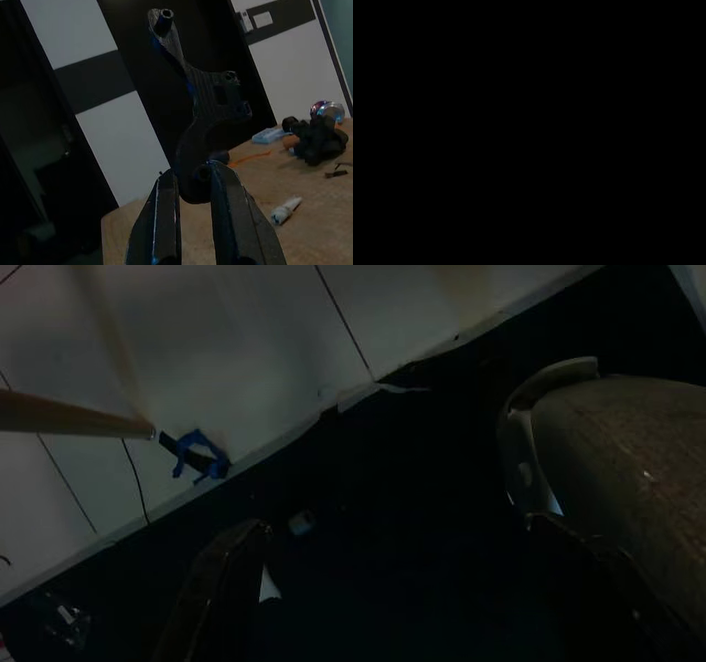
Give the depth of the flat black carbon-fibre bracket at pixel x=199, y=102 relative to the camera. (in cm)
~13.2 centimetres
Let me know the depth of the point at x=234, y=205. (in cm)
~7.9 centimetres
I want the one farther from the camera, the point at x=226, y=95 or the point at x=184, y=193.
The point at x=226, y=95
The point at x=204, y=245 vs the point at x=209, y=101: is the first one nearer the camera?
Nope
Camera distance of the point at x=331, y=206 in cm?
~43.7 centimetres
camera to the point at x=351, y=152 distance pls
(in cm)
~55.8 centimetres
Could you work out the distance between the point at x=184, y=193 and the flat black carbon-fibre bracket at pixel x=199, y=102 in cm?
~4.6 centimetres
